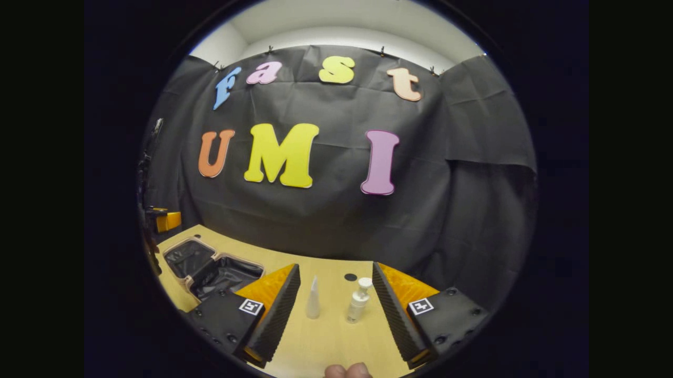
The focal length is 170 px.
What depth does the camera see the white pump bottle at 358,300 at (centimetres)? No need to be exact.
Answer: 39 cm
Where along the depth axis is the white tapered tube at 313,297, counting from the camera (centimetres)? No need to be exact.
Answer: 43 cm
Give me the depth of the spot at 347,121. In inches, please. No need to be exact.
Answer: 30 in
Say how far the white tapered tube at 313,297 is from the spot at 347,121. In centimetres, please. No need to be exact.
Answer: 84 cm
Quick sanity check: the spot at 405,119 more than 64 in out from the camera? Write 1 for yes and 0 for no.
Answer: 0
